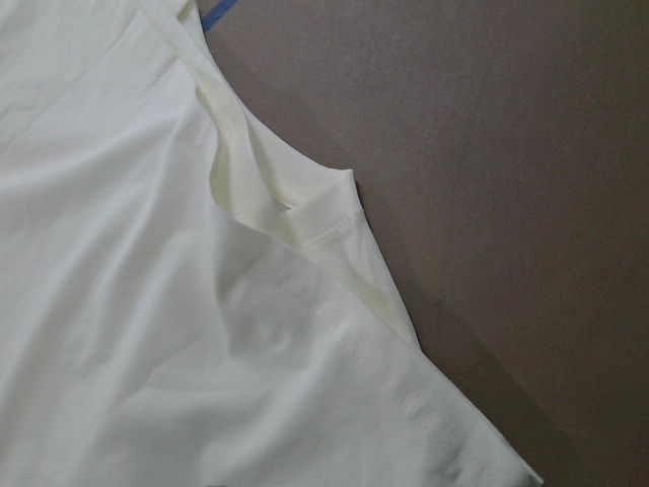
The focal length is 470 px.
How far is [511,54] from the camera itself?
230 mm

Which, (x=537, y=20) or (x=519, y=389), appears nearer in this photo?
(x=519, y=389)

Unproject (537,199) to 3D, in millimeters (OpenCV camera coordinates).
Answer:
(96, -19, 212)

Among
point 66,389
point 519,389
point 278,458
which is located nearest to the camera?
point 519,389

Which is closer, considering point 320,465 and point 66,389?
point 320,465

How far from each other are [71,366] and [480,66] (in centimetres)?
27.3

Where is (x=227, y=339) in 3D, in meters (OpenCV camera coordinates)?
(-0.050, 0.049, 0.238)

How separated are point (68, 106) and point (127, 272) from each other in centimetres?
13.2

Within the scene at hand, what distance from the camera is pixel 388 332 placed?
207mm

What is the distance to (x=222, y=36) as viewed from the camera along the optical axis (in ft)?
0.949

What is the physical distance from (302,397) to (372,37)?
192 mm

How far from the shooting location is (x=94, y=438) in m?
0.243

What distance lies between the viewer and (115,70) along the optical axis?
0.306 metres

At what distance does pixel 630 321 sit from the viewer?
190 millimetres

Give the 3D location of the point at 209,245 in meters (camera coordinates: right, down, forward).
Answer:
(-0.063, 0.002, 0.252)

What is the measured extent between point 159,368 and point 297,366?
0.075 meters

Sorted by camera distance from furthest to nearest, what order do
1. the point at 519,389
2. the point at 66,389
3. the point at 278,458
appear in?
the point at 66,389
the point at 278,458
the point at 519,389

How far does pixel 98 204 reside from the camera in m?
0.280

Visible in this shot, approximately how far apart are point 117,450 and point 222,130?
0.179 m

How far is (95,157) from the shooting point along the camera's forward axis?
28.6 centimetres

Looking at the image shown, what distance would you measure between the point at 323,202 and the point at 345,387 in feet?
0.294

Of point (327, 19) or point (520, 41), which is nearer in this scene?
point (520, 41)

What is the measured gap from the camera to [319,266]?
0.231m
